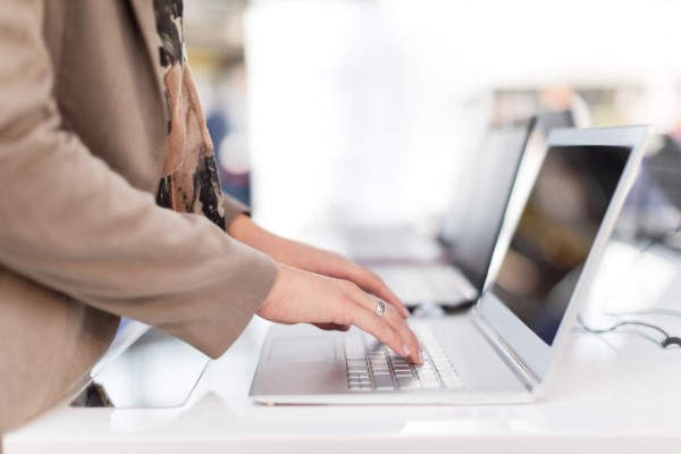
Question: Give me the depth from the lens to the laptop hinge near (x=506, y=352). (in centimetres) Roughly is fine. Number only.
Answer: 82

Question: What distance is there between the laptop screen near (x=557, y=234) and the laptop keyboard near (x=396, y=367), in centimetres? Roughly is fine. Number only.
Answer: 20

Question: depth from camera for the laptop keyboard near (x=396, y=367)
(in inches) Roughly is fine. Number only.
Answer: 31

